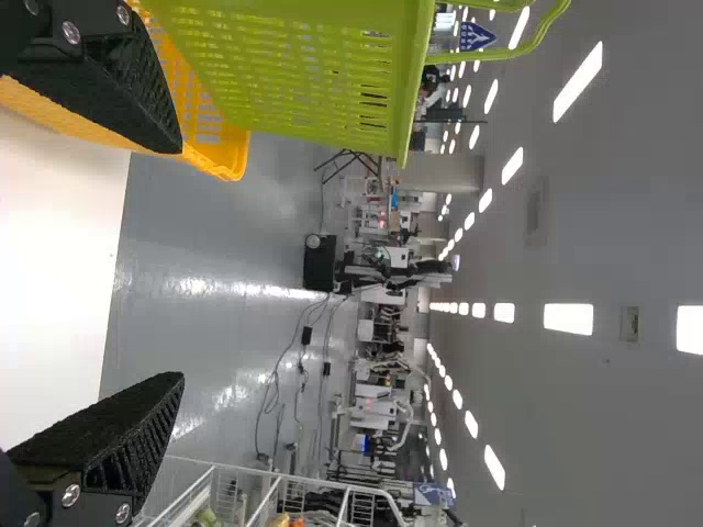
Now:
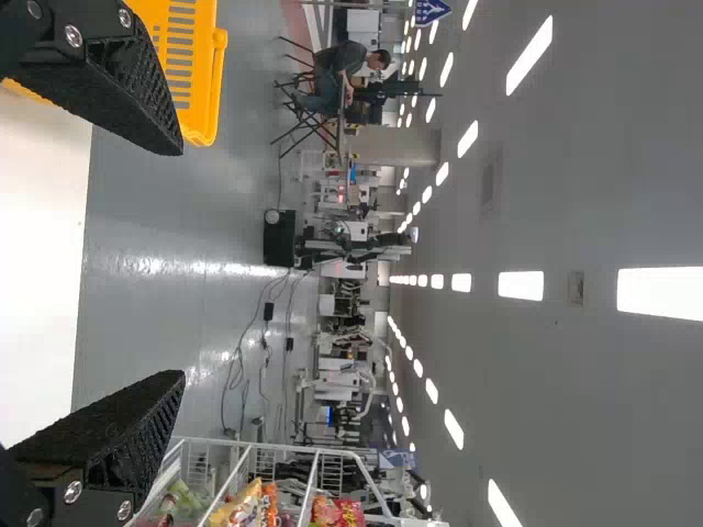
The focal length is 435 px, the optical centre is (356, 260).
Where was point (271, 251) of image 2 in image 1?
[311, 276]
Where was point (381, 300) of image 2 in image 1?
[421, 327]
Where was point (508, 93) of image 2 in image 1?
[555, 119]
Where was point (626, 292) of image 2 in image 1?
[686, 332]
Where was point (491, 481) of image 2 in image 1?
[534, 525]
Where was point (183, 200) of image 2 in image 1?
[227, 224]
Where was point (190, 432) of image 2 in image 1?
[222, 456]
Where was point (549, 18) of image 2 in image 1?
[599, 44]
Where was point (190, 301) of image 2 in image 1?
[229, 323]
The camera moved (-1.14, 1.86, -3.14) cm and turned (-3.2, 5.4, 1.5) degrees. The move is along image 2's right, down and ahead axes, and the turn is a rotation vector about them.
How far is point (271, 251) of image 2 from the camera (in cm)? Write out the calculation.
Match in image 1: (311, 276)
Lens distortion: small
Without the rotation = (311, 276) rotated by (3.2, -5.4, -1.5) degrees = (269, 253)
Shift in x = 269 − 271 = -2 px, too small to triangulate
Estimated depth ≈ 446.4 cm
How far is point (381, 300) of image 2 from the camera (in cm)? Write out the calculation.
Match in image 1: (421, 327)
Lens distortion: small
Without the rotation = (421, 327) rotated by (3.2, -5.4, -1.5) degrees = (381, 301)
Shift in y = 301 − 300 = 1 px, too small to triangulate
Estimated depth ≈ 945.4 cm
